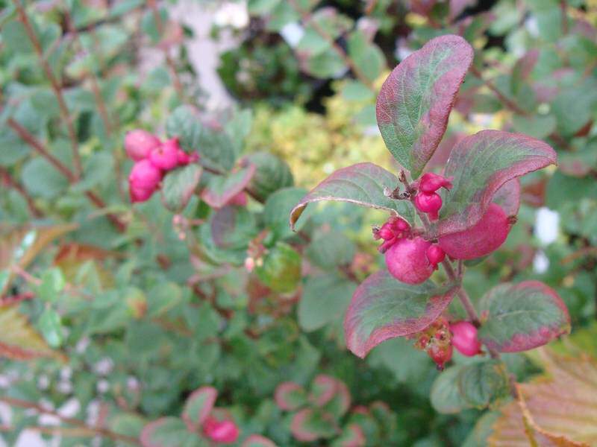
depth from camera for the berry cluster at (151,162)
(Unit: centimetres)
18.6 centimeters.
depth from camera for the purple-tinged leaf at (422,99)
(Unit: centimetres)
14.4 centimeters.
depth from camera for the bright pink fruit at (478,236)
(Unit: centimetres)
14.5 centimeters.
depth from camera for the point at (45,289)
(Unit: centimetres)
22.1 centimeters.
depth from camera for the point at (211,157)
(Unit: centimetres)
20.0 centimeters.
